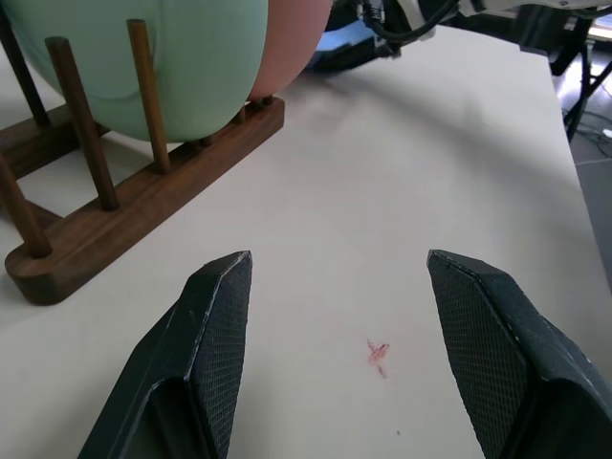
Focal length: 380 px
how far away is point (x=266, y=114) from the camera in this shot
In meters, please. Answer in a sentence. In this image, the depth of point (x=266, y=114) is roughly 0.276 meters.
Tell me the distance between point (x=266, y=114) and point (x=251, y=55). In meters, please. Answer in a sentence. The real-world distance between point (x=266, y=114) and point (x=251, y=55) is approximately 0.100 meters.
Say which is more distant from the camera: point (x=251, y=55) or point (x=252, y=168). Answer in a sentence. For point (x=251, y=55) versus point (x=252, y=168), the deeper object is point (x=252, y=168).
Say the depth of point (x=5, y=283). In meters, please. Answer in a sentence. The depth of point (x=5, y=283) is 0.168 meters.
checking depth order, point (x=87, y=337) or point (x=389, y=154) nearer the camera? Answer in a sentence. Checking point (x=87, y=337) against point (x=389, y=154), the one with less depth is point (x=87, y=337).
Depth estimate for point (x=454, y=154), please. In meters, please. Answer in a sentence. Looking through the camera, point (x=454, y=154) is about 0.299 meters away.
